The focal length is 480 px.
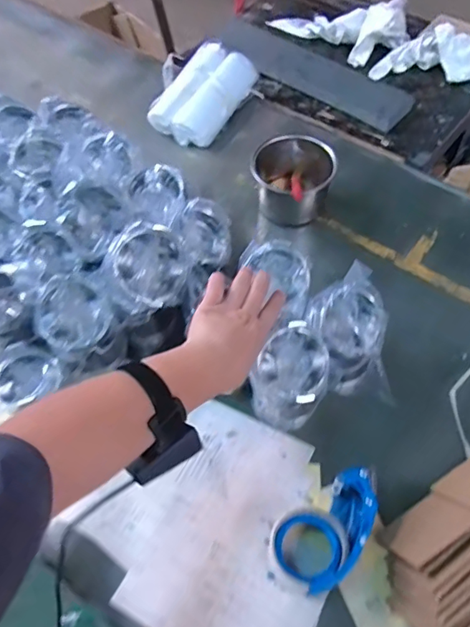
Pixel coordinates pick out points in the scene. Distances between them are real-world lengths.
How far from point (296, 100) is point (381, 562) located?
860mm

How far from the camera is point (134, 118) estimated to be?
1.015 metres

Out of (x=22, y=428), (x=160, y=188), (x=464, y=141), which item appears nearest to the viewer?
(x=22, y=428)

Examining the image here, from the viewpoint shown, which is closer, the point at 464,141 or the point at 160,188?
the point at 160,188

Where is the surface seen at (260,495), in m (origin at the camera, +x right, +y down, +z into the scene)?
(0.032, 0.228, 0.577)

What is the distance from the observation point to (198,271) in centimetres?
61.6

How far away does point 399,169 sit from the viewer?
88.7cm

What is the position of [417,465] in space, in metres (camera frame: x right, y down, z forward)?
(0.229, 0.191, 0.581)

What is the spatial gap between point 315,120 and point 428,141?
21.9 centimetres

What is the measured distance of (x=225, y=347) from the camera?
0.479 metres

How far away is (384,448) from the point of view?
0.596 meters

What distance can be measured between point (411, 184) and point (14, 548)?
0.815 metres

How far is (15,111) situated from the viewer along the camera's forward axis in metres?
0.824

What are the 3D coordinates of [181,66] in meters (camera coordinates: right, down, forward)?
(-0.104, -0.479, 1.038)

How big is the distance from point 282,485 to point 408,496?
153 millimetres

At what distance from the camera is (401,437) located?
603mm

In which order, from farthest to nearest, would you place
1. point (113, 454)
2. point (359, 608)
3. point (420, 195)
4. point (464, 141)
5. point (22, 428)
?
point (464, 141) > point (420, 195) > point (359, 608) > point (113, 454) > point (22, 428)

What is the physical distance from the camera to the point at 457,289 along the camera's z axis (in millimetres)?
742

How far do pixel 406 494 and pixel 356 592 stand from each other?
13.1cm

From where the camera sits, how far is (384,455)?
0.591 meters

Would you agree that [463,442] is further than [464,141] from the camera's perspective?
No

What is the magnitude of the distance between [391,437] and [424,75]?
0.798 m

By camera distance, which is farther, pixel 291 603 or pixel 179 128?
pixel 179 128
